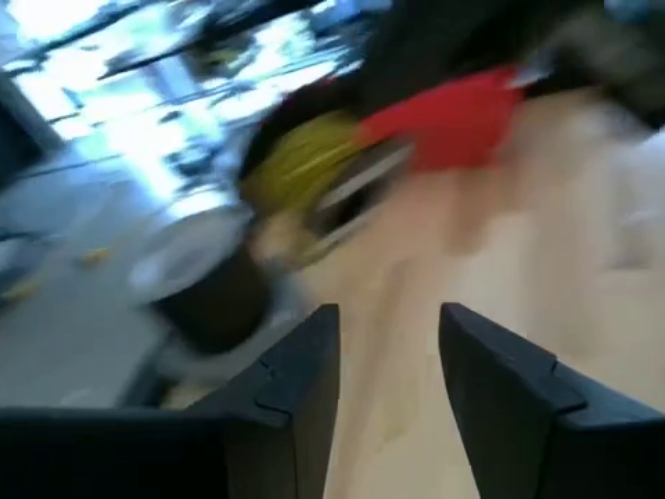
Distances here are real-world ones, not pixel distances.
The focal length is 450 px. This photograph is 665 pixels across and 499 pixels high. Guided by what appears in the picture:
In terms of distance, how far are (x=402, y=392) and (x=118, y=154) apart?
401.8cm

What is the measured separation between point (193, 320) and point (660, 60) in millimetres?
316

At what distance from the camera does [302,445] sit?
0.065 m

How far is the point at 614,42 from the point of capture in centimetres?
15.1

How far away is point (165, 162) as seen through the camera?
135.62 inches

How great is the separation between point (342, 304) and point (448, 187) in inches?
7.51

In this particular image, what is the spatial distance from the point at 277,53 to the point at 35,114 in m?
2.036

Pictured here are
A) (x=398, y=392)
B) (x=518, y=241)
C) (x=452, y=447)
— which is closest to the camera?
(x=452, y=447)

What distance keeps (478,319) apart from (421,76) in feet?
0.388

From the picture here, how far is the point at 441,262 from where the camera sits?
42.6 centimetres

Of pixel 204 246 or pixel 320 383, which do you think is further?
pixel 204 246

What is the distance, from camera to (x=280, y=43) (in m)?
3.207

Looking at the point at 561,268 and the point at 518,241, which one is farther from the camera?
the point at 518,241

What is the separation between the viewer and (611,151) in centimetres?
45.6

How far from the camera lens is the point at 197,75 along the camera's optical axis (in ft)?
11.134

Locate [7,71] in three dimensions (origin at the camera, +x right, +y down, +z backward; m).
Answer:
(-2.457, -1.347, -3.430)

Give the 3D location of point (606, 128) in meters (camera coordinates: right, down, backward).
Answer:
(0.302, -0.134, -0.486)

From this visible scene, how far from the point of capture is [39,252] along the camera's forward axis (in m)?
2.913

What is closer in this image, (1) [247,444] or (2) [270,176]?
(1) [247,444]

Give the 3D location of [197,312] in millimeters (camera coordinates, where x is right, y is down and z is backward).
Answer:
(-102, 48, -341)

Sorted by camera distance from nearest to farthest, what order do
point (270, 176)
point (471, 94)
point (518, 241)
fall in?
point (270, 176) → point (518, 241) → point (471, 94)

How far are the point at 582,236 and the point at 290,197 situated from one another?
32.1 cm

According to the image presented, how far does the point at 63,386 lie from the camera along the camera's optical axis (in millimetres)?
1866
